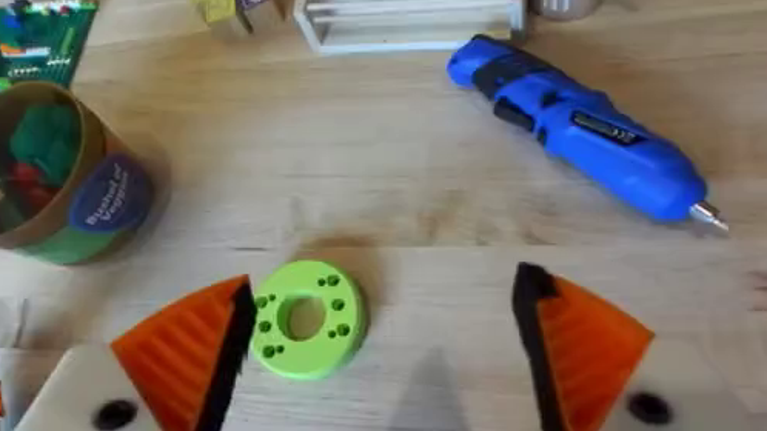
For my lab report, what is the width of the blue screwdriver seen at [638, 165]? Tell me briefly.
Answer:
Best guess: 4.8 centimetres.
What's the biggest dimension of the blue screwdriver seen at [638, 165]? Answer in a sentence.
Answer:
That's around 22.5 centimetres.
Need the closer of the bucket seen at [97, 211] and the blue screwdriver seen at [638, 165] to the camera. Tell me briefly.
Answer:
The blue screwdriver.
